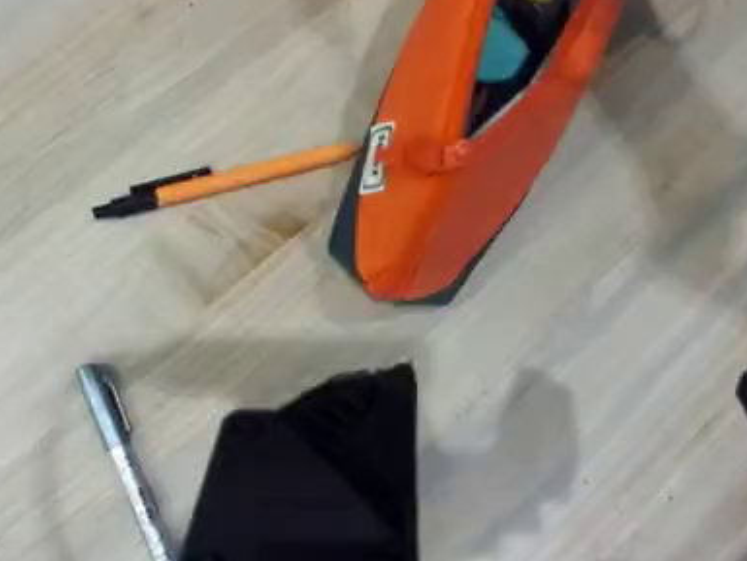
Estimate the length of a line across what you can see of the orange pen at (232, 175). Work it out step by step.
Physical span ≈ 14.2 cm
Edge pixels: (94, 210), (352, 145)
Span in the image = √((352 − 94)² + (210 − 145)²) = 266 px
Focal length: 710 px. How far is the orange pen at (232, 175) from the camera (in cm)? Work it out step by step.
Depth = focal length × physical span / span in the image = 710 × 14.2 / 266 = 37.9 cm
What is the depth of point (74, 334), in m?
0.368
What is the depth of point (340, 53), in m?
0.411
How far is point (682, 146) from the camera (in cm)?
45.3
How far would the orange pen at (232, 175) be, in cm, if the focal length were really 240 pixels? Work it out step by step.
Depth = focal length × physical span / span in the image = 240 × 14.2 / 266 = 12.8 cm
